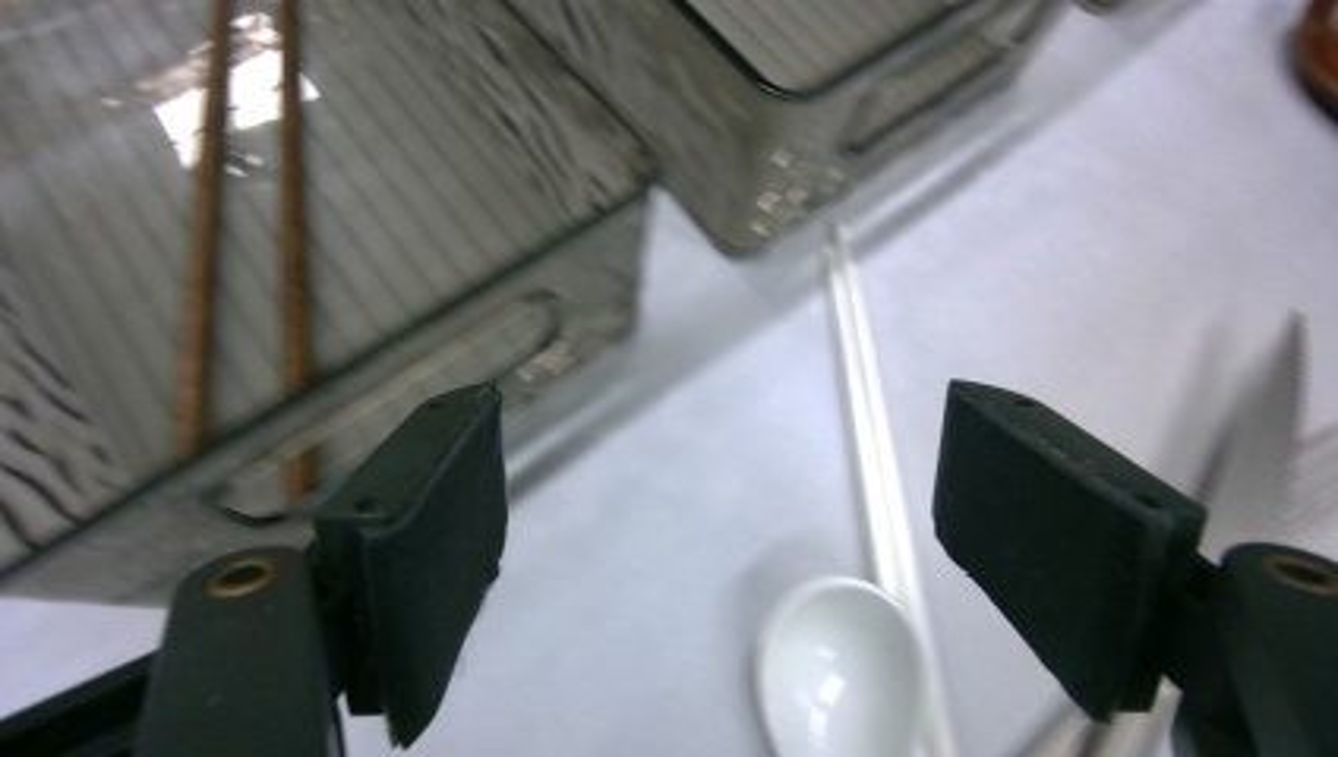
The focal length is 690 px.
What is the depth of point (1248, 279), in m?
0.24
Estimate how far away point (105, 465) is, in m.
0.19
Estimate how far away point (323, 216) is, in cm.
22.5
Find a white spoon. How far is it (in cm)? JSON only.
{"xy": [837, 670], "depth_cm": 18.8}
